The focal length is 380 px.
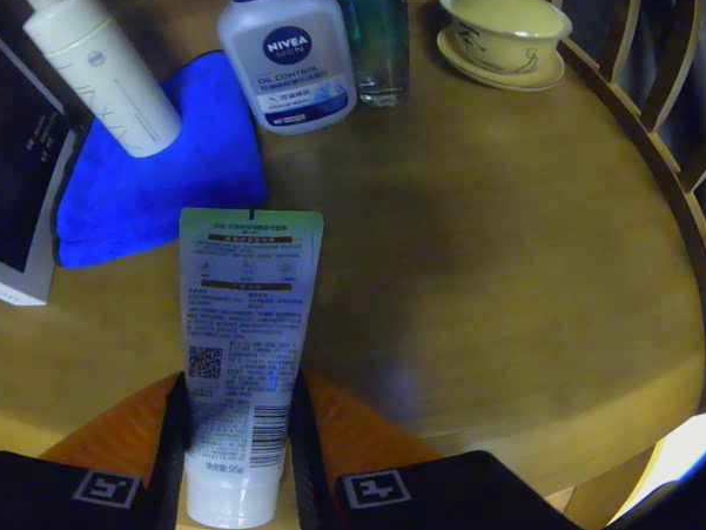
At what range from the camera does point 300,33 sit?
137 millimetres

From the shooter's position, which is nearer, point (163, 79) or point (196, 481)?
point (196, 481)

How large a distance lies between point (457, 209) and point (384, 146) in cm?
5.9

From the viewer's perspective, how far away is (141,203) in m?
0.180

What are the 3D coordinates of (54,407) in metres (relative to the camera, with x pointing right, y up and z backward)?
(-0.161, -0.103, -0.158)

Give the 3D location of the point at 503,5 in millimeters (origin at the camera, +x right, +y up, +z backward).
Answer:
(100, 156, -156)

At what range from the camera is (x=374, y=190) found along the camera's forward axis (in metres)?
0.197

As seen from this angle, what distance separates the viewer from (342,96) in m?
0.187

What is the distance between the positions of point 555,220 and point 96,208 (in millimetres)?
251

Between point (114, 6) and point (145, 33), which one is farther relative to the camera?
point (145, 33)

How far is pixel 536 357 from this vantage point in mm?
159

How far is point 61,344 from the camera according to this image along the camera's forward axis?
0.567 ft

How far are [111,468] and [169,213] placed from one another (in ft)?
0.497

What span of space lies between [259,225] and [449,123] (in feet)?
0.525

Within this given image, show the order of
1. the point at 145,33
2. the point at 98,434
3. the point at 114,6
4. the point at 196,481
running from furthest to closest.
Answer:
the point at 145,33 → the point at 114,6 → the point at 196,481 → the point at 98,434

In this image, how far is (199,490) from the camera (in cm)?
11.1

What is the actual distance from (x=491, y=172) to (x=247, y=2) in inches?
6.05

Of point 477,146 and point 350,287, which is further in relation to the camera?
point 477,146

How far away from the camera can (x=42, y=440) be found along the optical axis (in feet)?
0.490

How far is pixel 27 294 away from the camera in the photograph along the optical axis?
16.5cm

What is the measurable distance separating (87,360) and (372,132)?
22.1 centimetres

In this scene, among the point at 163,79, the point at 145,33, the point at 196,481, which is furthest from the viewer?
the point at 163,79

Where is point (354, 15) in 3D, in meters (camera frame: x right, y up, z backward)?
(0.009, 0.128, -0.142)
